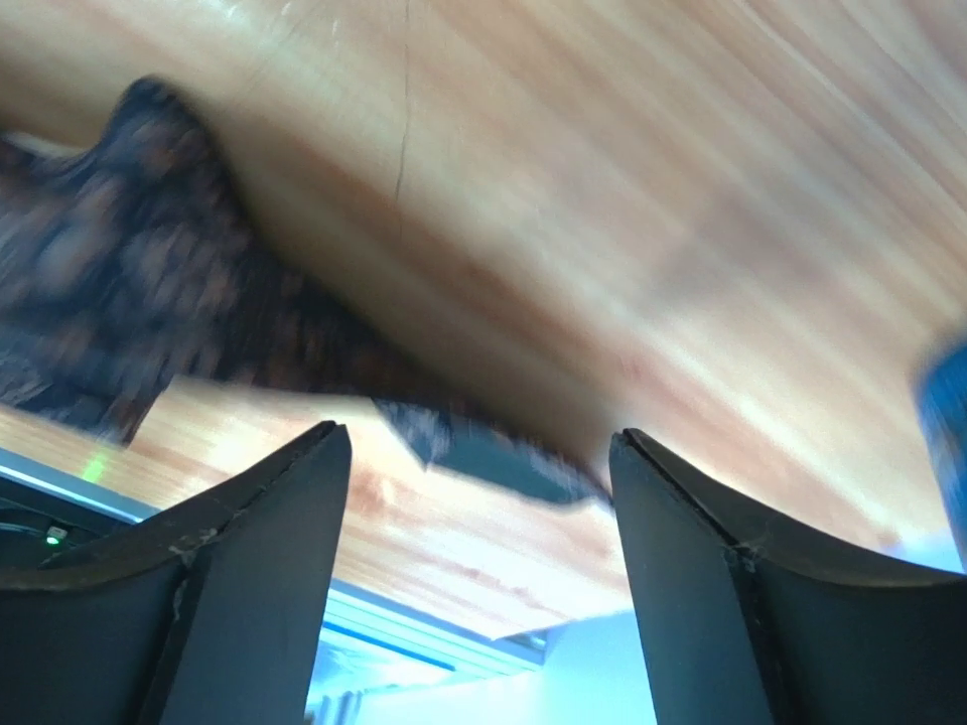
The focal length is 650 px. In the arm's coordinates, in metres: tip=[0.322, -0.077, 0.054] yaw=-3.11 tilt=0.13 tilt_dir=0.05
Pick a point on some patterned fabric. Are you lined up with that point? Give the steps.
Patterned fabric: pixel (19, 250)
Going straight down, the gripper lands at: (496, 310)
Gap right in the image ≈ -0.108 m
Gap up in the image ≈ 0.029 m
Image right, in the arm's axes = (cos(yaw), sin(yaw)) = (cos(-3.11), sin(-3.11)) = (-1.000, -0.032)
Image up, in the arm's axes = (-sin(yaw), cos(yaw)) = (0.032, -1.000)
Move = gap right × image right + gap up × image up = -0.108 × (-1.000, -0.032) + 0.029 × (0.032, -1.000) = (0.109, -0.026) m
Goal = tip + move = (0.322, -0.077) + (0.109, -0.026) = (0.431, -0.103) m
Distance to move = √(0.109² + (-0.026)²) = 0.112 m
Lined up (within 0.02 m)? 0.112 ≥ 0.02, so no
